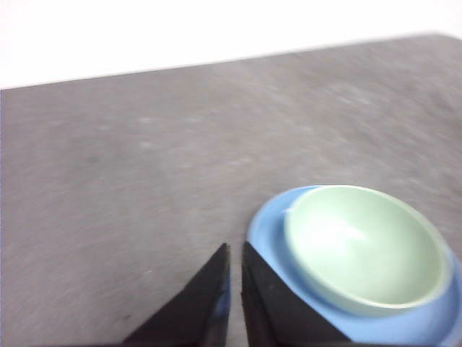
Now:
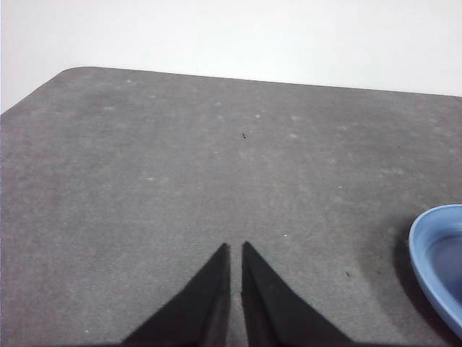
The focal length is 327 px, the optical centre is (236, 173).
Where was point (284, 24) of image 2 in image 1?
[106, 13]
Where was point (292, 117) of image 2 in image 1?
[143, 119]
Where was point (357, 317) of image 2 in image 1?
hidden
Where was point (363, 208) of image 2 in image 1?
[218, 213]
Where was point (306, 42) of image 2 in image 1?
[138, 28]
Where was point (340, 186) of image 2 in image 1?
[196, 195]
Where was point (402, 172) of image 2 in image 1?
[249, 159]
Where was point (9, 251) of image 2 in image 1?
out of view
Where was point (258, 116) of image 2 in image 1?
[106, 127]
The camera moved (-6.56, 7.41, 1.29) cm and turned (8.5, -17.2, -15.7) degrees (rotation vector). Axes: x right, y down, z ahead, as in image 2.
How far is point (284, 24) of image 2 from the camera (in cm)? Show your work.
In image 1: (106, 13)
Lens distortion: small
With the camera's turn undone = (106, 13) rotated by (-8.5, 17.2, 15.7) degrees = (250, 62)
Disparity in y = 62 - 24 = 38 px
Pixels from centre = 62 - 173 = -111 px
Depth = (focal length * move down - pixels from centre * move ahead) / disparity = (327 * 7.41 - (-111) * 1.29) / 38 = (2423.07 - (-143.19)) / 38 = 2566.26 / 38 = 67.5 cm
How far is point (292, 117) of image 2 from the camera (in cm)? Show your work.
In image 1: (143, 119)
Lens distortion: small
With the camera's turn undone = (143, 119) rotated by (-8.5, 17.2, 15.7) degrees = (254, 160)
Disparity in y = 160 - 117 = 43 px
Pixels from centre = 160 - 173 = -13 px
Depth = (focal length * move down - pixels from centre * move ahead) / disparity = (327 * 7.41 - (-13) * 1.29) / 43 = (2423.07 - (-16.77)) / 43 = 2439.84 / 43 = 56.7 cm
